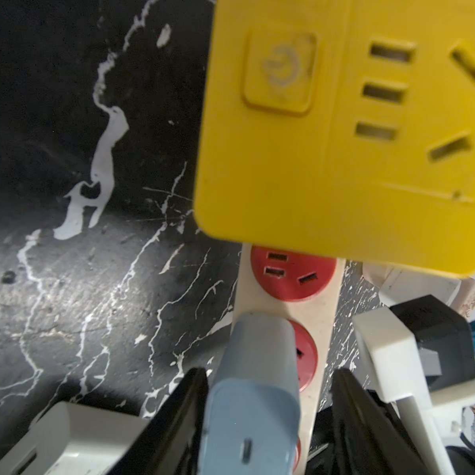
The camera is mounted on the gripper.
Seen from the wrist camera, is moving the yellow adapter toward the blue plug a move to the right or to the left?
left

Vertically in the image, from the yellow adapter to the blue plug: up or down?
down

